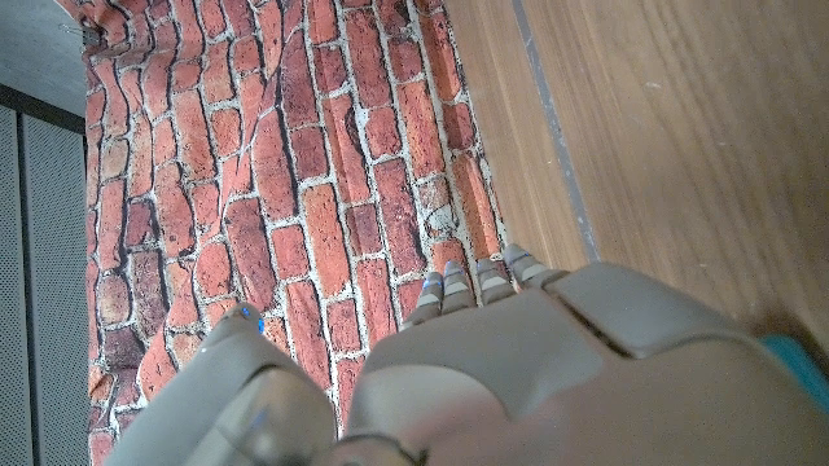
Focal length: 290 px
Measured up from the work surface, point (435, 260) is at 13 centimetres.
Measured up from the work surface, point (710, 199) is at 0 centimetres.
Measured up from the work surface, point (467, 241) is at 7 centimetres.
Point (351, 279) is 28 centimetres above the work surface.
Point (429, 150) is 10 centimetres above the work surface.
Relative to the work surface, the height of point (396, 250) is 19 centimetres.
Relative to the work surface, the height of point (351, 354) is 31 centimetres.
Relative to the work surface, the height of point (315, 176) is 31 centimetres.
